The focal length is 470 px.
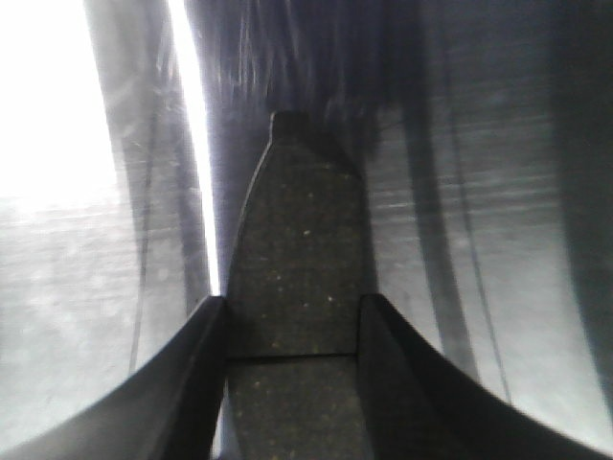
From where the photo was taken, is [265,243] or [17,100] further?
[17,100]

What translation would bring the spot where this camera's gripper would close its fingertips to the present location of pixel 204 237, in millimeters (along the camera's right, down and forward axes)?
(-32, -20, 44)

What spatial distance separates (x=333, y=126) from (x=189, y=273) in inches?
2.84

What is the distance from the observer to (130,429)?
0.206 ft

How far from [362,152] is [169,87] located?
0.072 metres

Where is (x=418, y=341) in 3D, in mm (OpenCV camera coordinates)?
(24, 26, 93)

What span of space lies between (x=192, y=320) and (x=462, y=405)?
0.053 m

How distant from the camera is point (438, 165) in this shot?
161 mm

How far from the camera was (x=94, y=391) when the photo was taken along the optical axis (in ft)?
0.561

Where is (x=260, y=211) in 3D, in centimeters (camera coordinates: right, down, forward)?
(-0.9, 0.1, 11.4)

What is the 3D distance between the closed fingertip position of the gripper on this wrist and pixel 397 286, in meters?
0.058

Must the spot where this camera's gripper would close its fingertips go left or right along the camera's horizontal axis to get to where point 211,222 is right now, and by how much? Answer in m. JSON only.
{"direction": "left", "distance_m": 0.030}

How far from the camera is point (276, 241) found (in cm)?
11.5

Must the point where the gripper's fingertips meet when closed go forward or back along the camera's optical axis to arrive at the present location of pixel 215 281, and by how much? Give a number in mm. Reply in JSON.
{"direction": "forward", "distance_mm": 45}

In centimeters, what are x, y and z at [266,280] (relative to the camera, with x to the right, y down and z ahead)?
(-0.7, 1.7, 11.5)

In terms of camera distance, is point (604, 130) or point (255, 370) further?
point (604, 130)

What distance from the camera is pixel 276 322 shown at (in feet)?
0.374

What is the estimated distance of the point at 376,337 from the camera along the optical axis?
0.326 ft

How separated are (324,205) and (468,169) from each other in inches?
2.74

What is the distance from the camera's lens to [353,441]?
0.114m

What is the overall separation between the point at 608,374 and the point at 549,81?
0.103 m

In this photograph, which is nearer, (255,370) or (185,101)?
(255,370)

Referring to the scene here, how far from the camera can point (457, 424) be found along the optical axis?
0.066 metres

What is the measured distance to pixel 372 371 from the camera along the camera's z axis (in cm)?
10.3

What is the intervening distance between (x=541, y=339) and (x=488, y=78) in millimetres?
93
